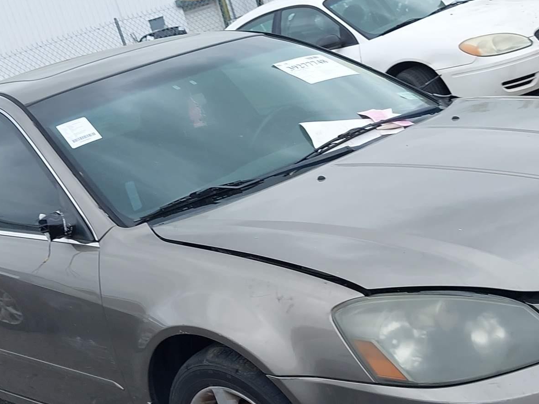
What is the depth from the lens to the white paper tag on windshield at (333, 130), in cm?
360.4
